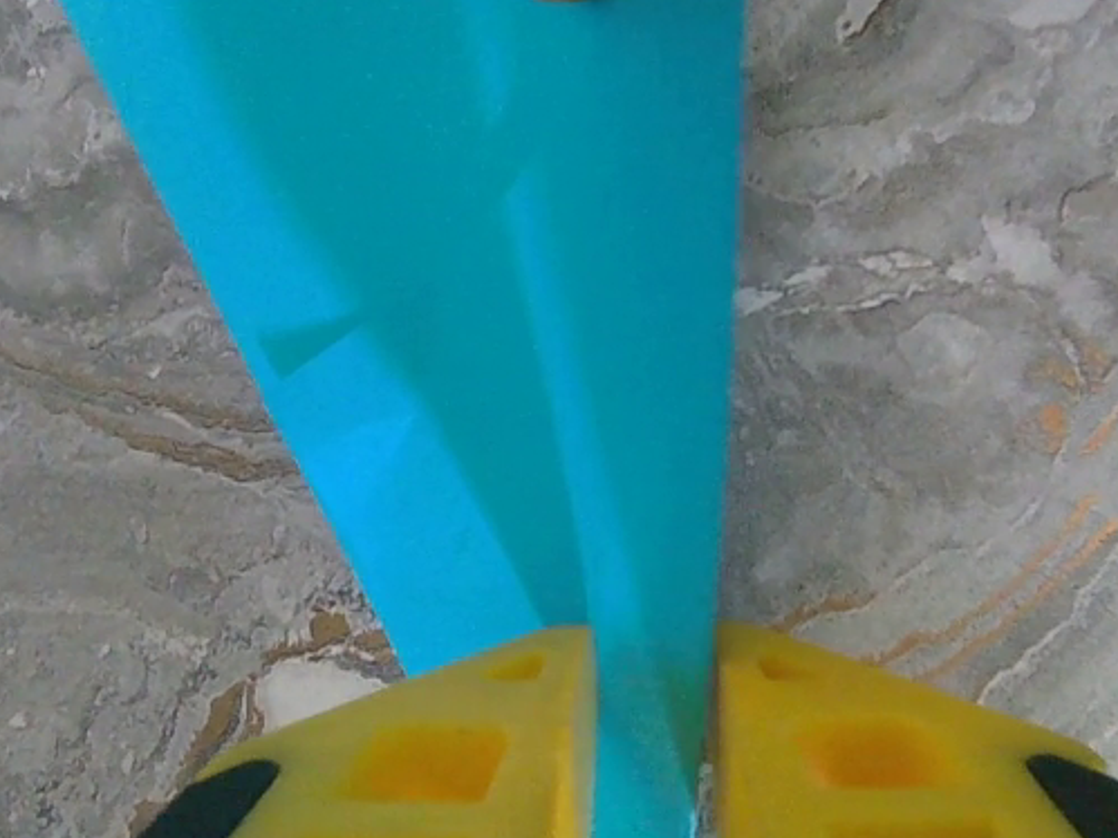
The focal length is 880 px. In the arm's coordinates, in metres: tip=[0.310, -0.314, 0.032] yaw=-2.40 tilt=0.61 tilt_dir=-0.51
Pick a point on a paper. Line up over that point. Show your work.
Paper: at (556, 254)
Where the gripper would land: (654, 666)
Error right in the image ≈ -0.011 m
Error up in the image ≈ 0.046 m
Image right, in the arm's axes = (cos(yaw), sin(yaw)) = (cos(-2.40), sin(-2.40)) = (-0.737, -0.675)
Image up, in the arm's axes = (-sin(yaw), cos(yaw)) = (0.675, -0.737)
Move = error right · image right + error up · image up = -0.011 · (-0.737, -0.675) + 0.046 · (0.675, -0.737) = (0.039, -0.026) m
Target = tip + move = (0.310, -0.314) + (0.039, -0.026) = (0.349, -0.340) m
Length of the move = √(0.039² + (-0.026)²) = 0.047 m
Lined up before the move (within 0.02 m)? 0.047 ≥ 0.02, so no
